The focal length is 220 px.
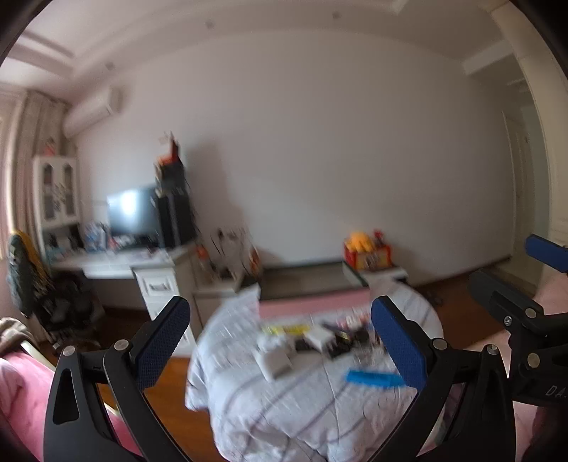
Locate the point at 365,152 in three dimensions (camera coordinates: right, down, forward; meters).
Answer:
(0.689, -0.640, 1.560)

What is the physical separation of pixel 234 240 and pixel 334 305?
122.1cm

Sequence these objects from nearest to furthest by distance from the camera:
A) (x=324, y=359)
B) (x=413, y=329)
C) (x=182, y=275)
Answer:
(x=413, y=329) < (x=324, y=359) < (x=182, y=275)

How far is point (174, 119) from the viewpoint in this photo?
1481 millimetres

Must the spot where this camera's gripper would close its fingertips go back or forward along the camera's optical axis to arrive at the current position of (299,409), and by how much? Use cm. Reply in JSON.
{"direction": "forward", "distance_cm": 10.9}

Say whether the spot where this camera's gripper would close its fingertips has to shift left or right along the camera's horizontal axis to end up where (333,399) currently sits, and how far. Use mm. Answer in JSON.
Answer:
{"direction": "right", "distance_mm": 80}

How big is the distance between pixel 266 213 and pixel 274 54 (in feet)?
4.544

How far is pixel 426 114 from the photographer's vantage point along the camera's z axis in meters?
1.506

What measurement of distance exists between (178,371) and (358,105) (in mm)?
2375

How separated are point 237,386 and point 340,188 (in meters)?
1.533

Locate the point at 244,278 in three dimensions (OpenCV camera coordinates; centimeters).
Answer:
(-25.2, 32.9, 159.3)

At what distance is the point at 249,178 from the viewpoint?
157.0 cm

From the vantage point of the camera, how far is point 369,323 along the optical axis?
42.3 cm

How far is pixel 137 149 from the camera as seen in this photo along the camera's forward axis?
150.4 cm

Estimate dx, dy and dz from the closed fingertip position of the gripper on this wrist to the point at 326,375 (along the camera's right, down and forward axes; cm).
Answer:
(7.9, 19.6, 16.7)

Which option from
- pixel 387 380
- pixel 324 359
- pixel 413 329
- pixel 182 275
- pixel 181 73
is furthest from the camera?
pixel 181 73

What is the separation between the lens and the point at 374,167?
1.579 metres

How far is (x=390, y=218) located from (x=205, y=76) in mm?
1972

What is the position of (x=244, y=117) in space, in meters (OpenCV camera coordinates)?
(-0.260, -0.887, 1.499)

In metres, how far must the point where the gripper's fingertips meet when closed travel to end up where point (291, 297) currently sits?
0.389

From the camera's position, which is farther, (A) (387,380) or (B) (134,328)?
(B) (134,328)

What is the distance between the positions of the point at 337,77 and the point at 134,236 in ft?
6.950

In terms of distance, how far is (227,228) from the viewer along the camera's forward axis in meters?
1.621

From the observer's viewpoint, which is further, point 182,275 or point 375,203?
point 375,203

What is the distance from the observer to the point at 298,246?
1656mm

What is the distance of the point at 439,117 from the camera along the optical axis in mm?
1510
